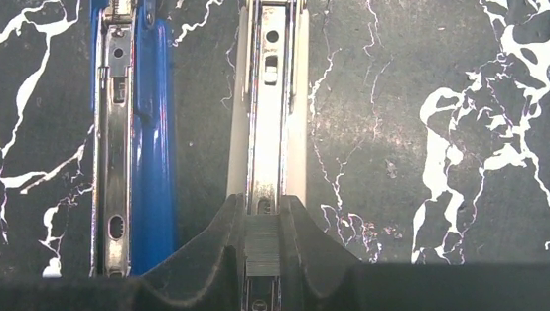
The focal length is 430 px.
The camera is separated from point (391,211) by 197 millimeters.
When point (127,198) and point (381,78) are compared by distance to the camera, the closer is point (127,198).
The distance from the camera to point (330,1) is 203 millimeters.
